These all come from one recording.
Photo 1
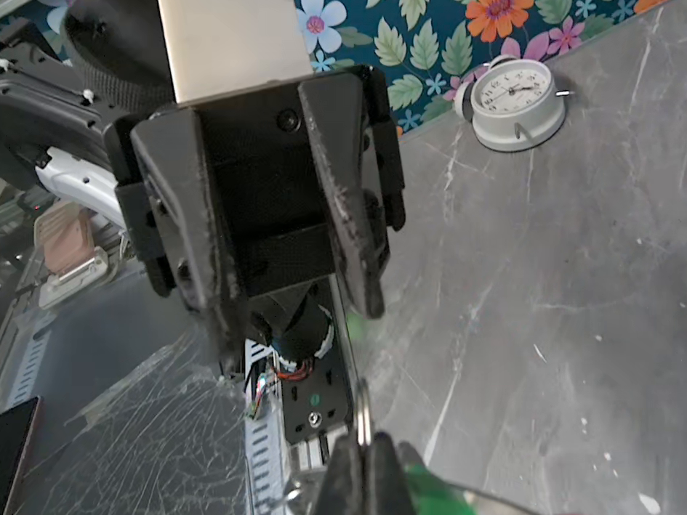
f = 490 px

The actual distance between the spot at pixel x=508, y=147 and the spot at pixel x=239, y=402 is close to 418mm.
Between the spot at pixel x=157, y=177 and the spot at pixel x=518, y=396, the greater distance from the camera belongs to the spot at pixel x=518, y=396.
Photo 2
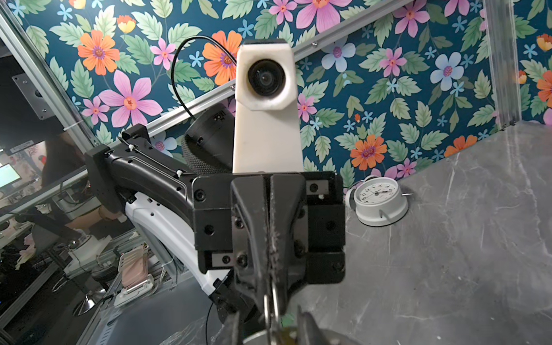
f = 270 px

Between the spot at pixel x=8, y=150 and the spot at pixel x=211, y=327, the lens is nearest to the spot at pixel x=211, y=327.
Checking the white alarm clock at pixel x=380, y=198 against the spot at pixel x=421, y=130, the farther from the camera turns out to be the spot at pixel x=421, y=130.
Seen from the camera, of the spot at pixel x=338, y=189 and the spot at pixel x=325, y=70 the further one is the spot at pixel x=325, y=70.
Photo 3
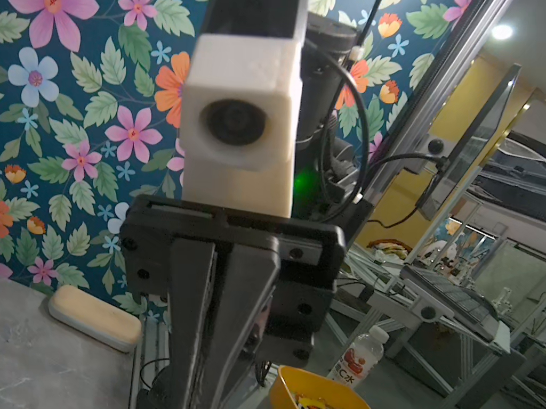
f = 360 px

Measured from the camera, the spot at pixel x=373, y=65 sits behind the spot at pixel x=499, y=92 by 104mm.
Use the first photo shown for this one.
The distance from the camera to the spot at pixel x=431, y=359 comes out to 496mm.
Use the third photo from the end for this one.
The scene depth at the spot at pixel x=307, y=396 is 520mm.
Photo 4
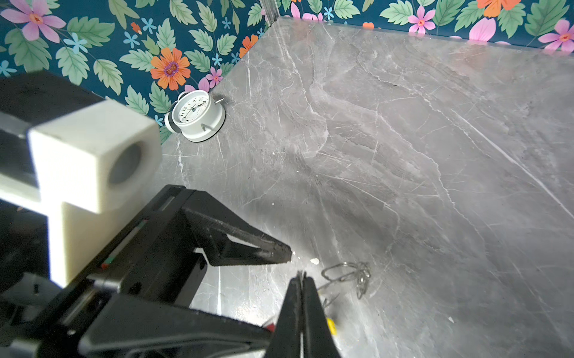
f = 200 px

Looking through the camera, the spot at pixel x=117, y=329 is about 84mm away.
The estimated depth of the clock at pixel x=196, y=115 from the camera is 467mm.
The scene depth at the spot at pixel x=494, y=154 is 313mm.
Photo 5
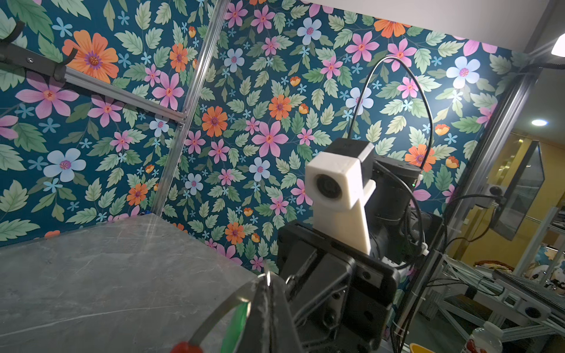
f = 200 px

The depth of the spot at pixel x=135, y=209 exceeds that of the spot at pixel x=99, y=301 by 371mm.
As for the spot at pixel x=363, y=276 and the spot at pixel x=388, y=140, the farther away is the spot at pixel x=388, y=140.
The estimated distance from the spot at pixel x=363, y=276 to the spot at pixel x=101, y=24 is 712mm.
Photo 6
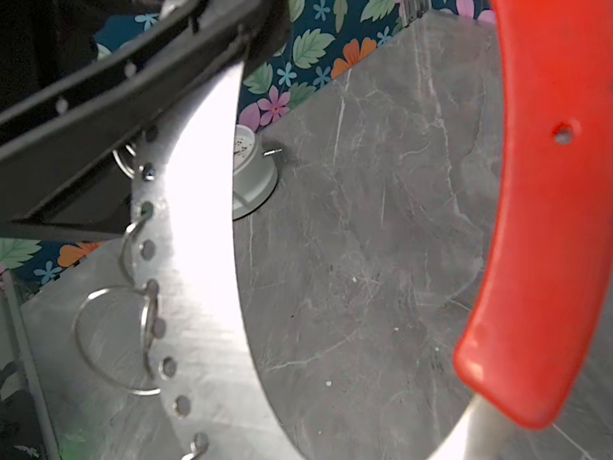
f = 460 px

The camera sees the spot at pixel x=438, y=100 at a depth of 599mm.
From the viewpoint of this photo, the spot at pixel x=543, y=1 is 74mm away.
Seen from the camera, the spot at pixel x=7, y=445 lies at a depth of 383mm.
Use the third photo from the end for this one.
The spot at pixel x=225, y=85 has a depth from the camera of 570mm.
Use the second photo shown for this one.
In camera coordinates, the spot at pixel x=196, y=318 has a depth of 597mm.
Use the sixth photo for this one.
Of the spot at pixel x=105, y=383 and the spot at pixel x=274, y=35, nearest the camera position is the spot at pixel x=274, y=35.
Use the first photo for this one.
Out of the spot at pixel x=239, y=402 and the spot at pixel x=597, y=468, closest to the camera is the spot at pixel x=597, y=468.
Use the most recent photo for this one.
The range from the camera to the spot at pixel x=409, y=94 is 628mm.
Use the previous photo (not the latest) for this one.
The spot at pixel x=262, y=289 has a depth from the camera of 84mm.
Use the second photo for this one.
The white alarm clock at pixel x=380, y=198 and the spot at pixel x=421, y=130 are 281mm apart.
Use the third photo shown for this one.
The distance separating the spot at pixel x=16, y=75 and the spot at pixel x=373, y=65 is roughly 623mm.
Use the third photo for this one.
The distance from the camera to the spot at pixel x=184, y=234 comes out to 155mm.
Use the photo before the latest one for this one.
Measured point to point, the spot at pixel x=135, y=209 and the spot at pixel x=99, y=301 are 431mm apart.
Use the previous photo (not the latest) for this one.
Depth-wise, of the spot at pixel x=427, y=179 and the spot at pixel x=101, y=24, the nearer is the spot at pixel x=101, y=24.
